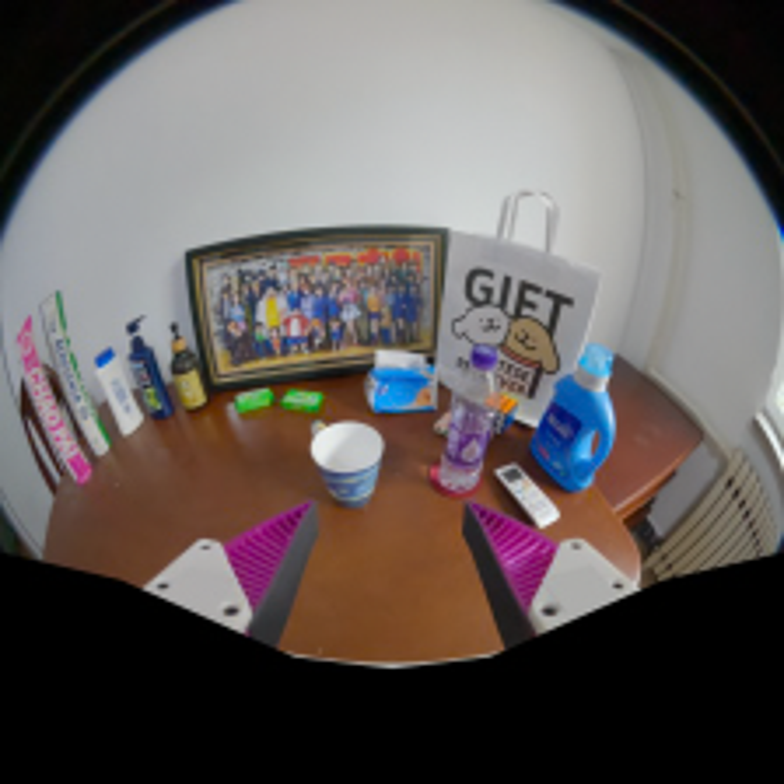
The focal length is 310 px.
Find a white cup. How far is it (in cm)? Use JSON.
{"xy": [348, 460], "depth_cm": 43.3}
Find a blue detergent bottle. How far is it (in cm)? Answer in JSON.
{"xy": [582, 414], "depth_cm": 40.1}
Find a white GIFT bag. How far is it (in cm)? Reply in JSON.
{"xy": [512, 309], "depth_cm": 51.8}
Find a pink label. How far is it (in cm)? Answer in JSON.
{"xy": [467, 421], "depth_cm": 37.0}
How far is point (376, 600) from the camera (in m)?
0.315
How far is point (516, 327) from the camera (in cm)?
52.7
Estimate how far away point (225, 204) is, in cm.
51.0
